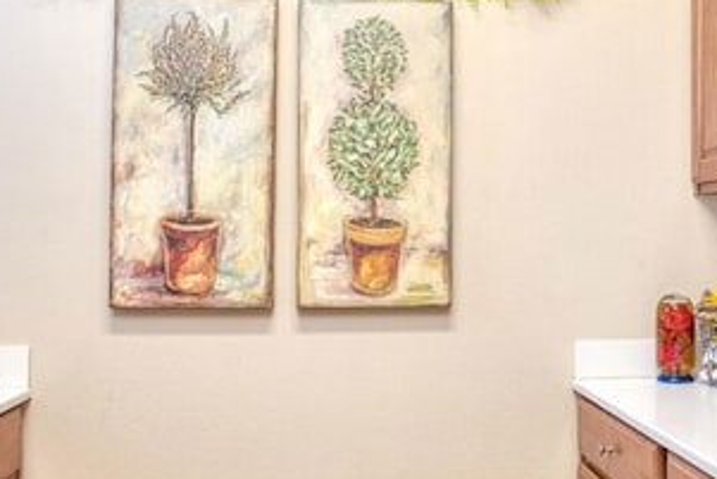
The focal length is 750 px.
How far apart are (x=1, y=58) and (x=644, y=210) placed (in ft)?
5.84

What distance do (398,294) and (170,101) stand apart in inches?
30.9

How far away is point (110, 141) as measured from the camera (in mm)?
2081

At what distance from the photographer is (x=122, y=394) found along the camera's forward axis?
2093mm

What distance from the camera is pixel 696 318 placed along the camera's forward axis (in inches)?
74.8

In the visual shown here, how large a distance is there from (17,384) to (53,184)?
52 cm

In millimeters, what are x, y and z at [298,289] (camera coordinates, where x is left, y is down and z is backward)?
(149, 134, -2059)

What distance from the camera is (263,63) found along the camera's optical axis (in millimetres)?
2054

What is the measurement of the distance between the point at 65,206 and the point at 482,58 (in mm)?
1181

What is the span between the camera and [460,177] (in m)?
2.08

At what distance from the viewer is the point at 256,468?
2.08m

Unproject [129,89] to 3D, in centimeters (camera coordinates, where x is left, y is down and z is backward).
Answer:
(58, -39, -206)

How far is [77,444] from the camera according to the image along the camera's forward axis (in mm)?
2095

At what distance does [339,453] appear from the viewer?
2.08 m

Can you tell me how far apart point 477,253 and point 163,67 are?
38.1 inches

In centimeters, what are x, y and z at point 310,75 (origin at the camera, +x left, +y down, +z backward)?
(12, -44, -206)

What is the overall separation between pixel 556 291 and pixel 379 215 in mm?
541

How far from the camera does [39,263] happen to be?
2.10 metres
